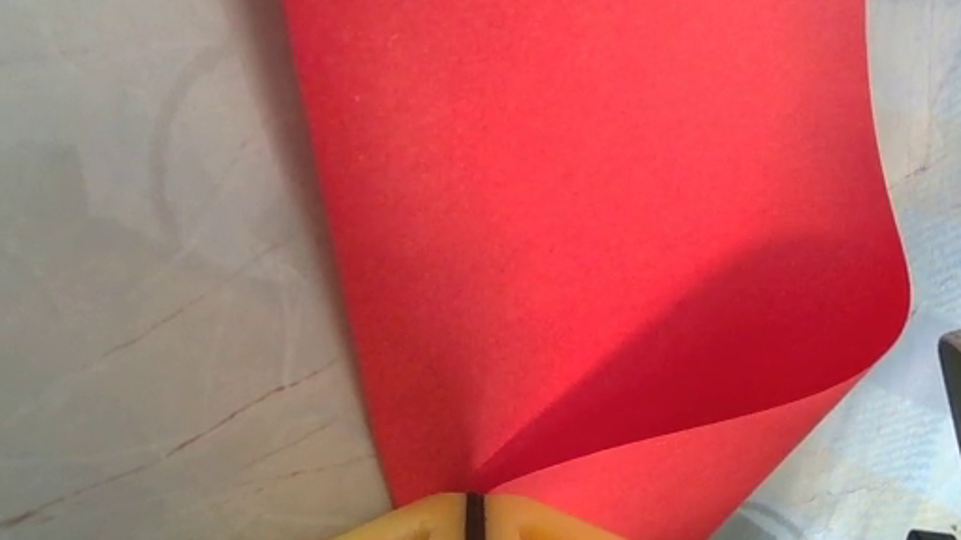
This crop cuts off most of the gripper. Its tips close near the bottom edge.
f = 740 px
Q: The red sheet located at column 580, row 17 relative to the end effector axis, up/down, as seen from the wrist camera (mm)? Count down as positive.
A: -61
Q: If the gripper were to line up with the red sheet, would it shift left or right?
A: right
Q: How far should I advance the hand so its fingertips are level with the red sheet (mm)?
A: 15
